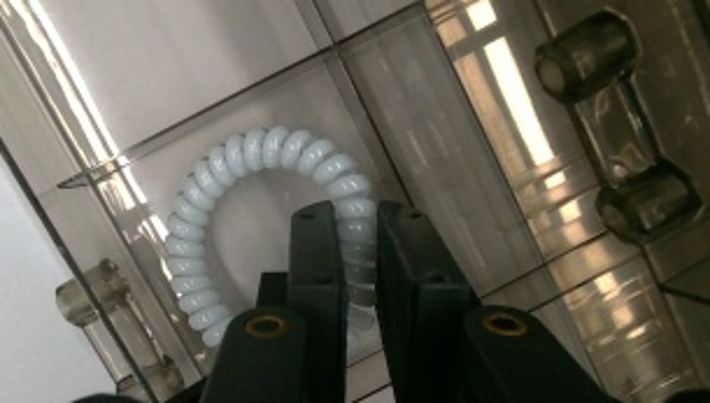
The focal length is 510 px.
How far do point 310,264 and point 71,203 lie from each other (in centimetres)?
7.5

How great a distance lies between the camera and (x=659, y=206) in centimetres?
8.0

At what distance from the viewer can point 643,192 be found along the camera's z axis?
0.081 m

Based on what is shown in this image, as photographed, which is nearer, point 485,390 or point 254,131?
point 485,390

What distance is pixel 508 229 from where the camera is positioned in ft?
0.453

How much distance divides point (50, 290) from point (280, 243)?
0.190 ft

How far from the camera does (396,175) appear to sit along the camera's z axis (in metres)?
0.131

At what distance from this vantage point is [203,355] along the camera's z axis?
0.124 metres

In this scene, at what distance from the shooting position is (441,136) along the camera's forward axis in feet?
0.434

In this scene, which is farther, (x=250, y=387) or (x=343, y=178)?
(x=343, y=178)

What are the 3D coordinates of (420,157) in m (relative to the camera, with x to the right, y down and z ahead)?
(0.016, -0.011, 0.132)

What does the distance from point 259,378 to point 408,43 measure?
9.6 cm

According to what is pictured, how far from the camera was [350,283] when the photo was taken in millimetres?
99

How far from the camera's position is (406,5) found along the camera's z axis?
0.127m

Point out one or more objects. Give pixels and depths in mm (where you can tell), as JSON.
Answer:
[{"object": "white coil hair tie", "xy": [210, 199]}, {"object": "pulled-out drawer", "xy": [471, 147], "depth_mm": 134}]

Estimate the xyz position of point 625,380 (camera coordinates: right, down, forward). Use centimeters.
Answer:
(7.5, 5.0, 14.6)

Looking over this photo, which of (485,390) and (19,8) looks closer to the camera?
(485,390)

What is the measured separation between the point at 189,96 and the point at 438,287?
0.080m
